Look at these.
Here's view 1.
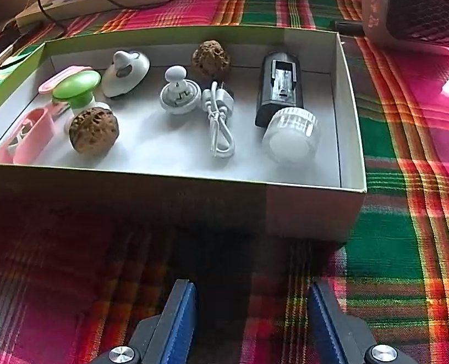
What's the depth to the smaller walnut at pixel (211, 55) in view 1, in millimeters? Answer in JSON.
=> {"estimate_mm": 208}
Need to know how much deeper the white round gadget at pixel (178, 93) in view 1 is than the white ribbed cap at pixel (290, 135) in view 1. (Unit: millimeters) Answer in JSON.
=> {"estimate_mm": 42}
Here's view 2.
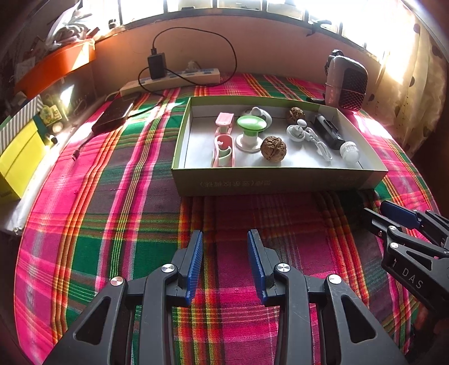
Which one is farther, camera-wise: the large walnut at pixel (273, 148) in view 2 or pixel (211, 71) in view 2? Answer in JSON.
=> {"estimate": "pixel (211, 71) in view 2"}
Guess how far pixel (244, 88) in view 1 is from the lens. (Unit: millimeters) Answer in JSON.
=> {"estimate_mm": 223}
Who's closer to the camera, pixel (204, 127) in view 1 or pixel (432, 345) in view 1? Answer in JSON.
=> {"estimate": "pixel (432, 345) in view 1"}
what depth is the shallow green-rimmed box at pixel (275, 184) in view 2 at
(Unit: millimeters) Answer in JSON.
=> {"estimate_mm": 142}
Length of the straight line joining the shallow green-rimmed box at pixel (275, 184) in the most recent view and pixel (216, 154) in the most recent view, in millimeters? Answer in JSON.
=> {"estimate_mm": 61}
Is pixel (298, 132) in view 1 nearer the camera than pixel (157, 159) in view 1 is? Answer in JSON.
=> {"estimate": true}
